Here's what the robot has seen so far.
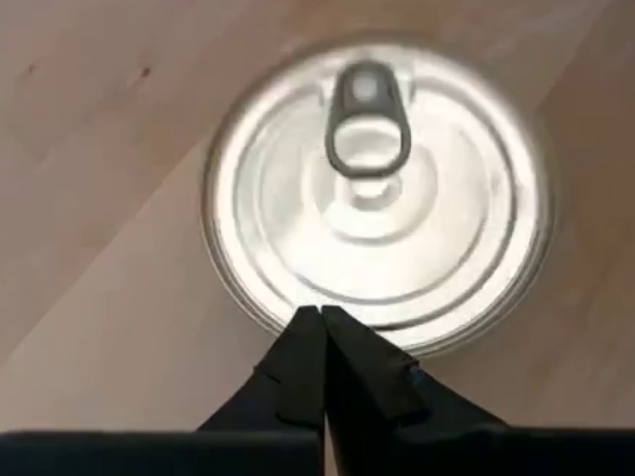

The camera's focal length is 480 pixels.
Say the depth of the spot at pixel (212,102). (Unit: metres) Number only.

0.181

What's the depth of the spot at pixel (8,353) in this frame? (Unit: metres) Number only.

0.150

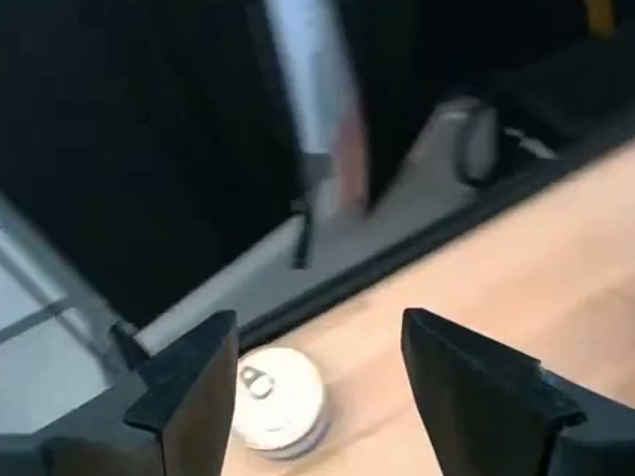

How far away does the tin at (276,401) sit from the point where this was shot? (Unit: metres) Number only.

0.386

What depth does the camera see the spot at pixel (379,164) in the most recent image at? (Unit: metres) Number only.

1.470

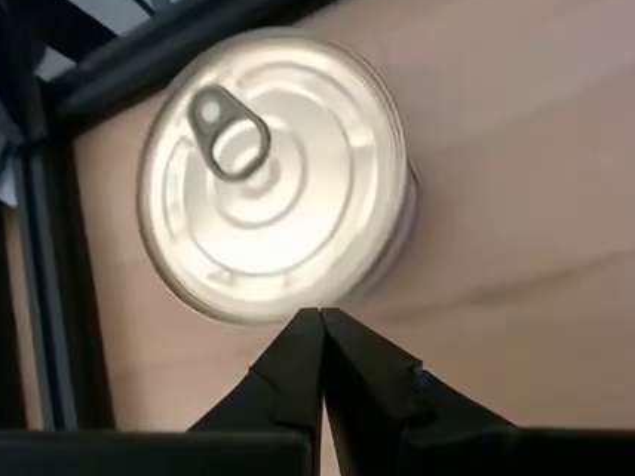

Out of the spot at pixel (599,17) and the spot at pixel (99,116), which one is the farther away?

spot at pixel (99,116)

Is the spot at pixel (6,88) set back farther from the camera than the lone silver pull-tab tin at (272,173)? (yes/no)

Yes.

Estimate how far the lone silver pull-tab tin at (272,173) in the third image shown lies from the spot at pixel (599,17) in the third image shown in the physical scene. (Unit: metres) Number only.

0.110

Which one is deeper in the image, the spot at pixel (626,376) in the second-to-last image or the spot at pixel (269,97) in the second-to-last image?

spot at pixel (269,97) in the second-to-last image

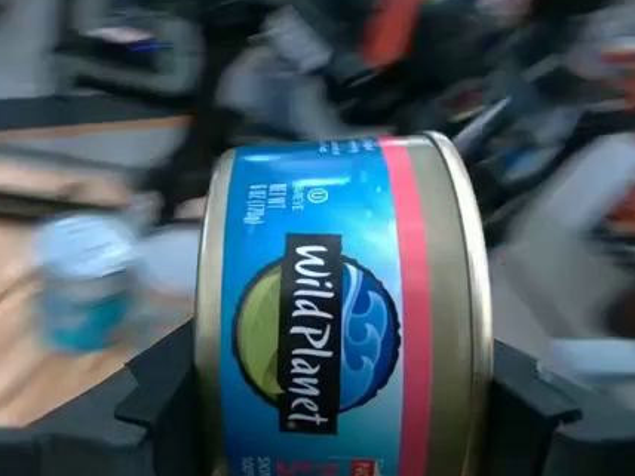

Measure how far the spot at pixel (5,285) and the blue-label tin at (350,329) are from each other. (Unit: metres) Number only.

0.475

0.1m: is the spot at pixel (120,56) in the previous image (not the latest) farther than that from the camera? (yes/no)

Yes.

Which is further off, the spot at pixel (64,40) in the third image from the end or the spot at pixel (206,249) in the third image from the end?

spot at pixel (206,249) in the third image from the end

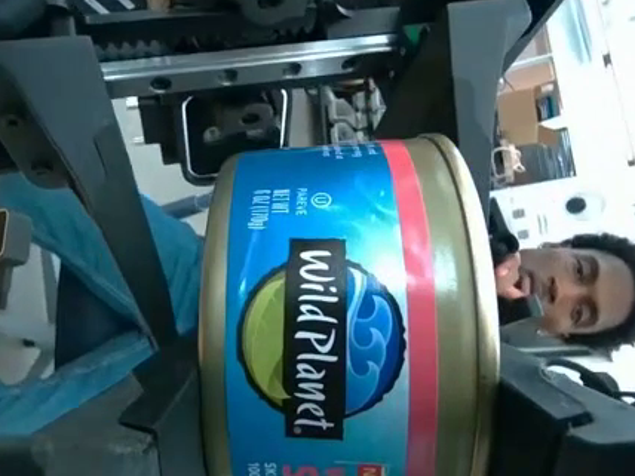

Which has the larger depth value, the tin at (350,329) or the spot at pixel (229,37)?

spot at pixel (229,37)

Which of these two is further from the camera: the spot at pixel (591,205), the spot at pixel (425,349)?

spot at pixel (591,205)

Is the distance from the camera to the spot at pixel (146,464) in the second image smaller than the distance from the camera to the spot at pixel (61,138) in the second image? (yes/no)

Yes.

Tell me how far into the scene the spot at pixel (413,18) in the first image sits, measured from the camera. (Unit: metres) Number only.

0.192

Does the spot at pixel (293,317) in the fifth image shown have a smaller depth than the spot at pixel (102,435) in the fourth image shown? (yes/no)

No.

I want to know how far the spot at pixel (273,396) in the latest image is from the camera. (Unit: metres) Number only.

0.073

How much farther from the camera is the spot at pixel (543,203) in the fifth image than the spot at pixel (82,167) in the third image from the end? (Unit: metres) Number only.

2.364

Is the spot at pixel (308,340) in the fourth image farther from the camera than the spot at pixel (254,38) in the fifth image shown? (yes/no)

No.

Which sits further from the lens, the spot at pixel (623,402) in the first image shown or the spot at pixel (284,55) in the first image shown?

spot at pixel (284,55) in the first image shown

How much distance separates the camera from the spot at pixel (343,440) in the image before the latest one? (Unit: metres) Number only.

0.075

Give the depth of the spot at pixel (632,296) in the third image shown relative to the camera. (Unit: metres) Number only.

0.144

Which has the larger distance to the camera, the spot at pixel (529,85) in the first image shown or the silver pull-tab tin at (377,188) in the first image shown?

spot at pixel (529,85) in the first image shown

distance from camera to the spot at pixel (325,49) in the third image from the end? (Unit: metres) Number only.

0.139

